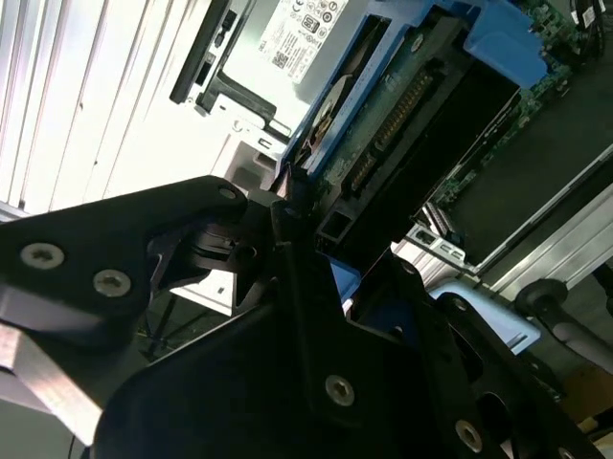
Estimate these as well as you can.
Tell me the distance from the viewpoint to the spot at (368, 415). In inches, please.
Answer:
The spot at (368, 415) sits about 2.5 in away.
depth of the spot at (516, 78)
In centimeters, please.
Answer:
9.0 cm.
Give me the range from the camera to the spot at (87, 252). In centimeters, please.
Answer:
Close to 7.0 cm.
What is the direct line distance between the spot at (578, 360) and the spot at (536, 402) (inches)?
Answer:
93.6 in
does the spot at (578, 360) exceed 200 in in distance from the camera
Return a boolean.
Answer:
false
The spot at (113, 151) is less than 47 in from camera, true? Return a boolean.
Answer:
true
